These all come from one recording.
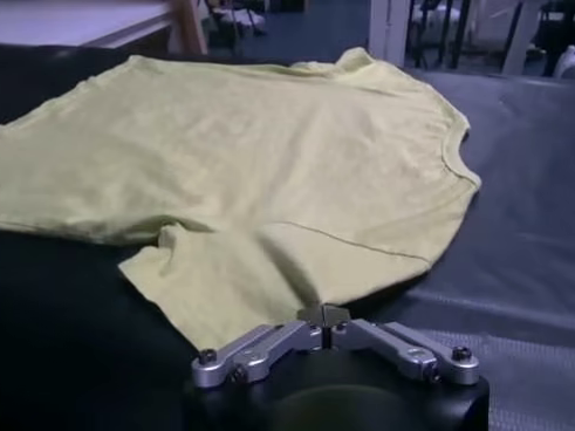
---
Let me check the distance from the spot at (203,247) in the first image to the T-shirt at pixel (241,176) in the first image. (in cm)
10.9 centimeters

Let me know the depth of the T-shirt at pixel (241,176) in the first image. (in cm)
39.0 centimeters

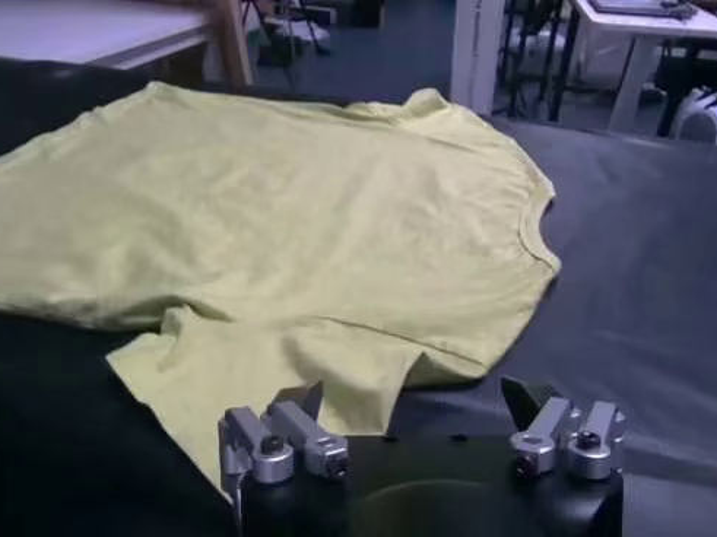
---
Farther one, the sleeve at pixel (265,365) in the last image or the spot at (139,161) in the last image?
The spot at (139,161) in the last image

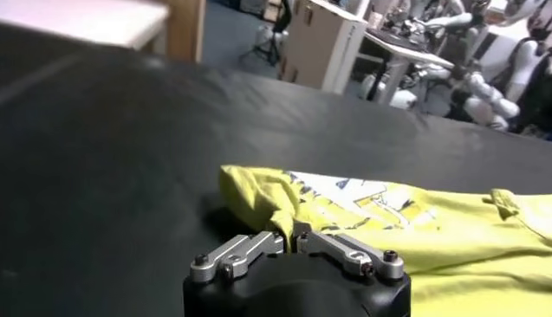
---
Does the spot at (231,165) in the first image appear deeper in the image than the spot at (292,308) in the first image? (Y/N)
Y

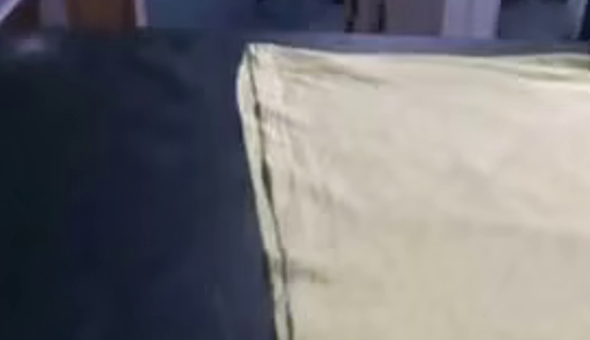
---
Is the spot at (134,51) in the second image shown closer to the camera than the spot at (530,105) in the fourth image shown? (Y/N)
N

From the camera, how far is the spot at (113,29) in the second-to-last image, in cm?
85.2 centimeters

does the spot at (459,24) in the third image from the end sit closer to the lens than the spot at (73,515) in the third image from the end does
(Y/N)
N

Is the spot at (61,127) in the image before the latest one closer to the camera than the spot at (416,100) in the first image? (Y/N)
Y

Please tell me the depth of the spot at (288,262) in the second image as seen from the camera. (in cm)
37.8 centimeters

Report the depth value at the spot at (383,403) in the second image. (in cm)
26.4 centimeters

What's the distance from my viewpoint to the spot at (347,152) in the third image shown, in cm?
45.2 centimeters

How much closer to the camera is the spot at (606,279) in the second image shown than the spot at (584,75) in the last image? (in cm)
25.3 centimeters

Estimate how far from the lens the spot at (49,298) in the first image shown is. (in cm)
28.8 centimeters

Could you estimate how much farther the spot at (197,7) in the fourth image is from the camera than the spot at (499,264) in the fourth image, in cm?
297.1 centimeters

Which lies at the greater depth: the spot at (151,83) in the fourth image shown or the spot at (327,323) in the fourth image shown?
The spot at (151,83) in the fourth image shown

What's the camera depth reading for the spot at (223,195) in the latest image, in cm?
43.6 centimeters

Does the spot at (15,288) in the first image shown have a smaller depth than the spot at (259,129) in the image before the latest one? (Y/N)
Y

